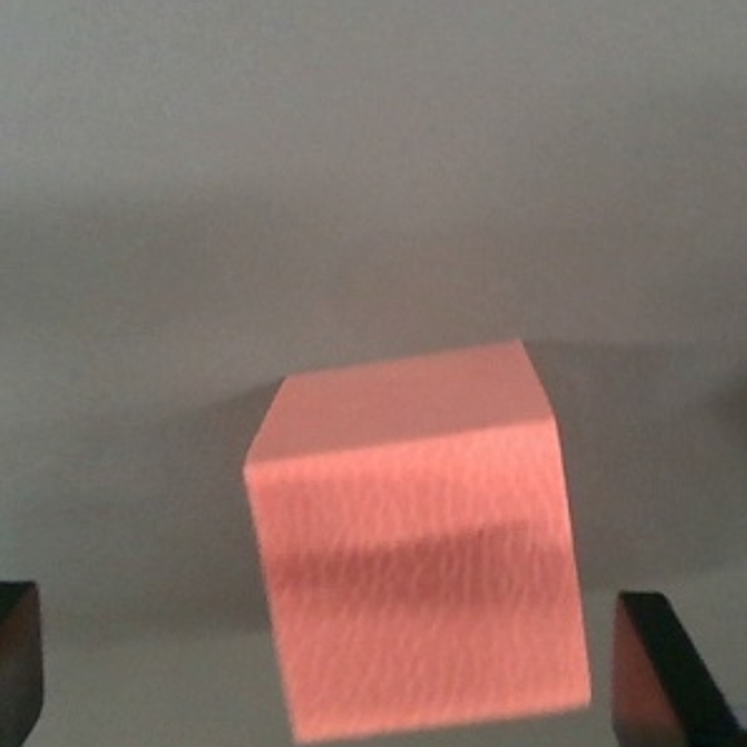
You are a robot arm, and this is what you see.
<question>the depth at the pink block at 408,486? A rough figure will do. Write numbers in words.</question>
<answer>One hundred seventy-six millimetres</answer>
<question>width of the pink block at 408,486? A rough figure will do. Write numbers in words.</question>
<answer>Fifty-six millimetres</answer>
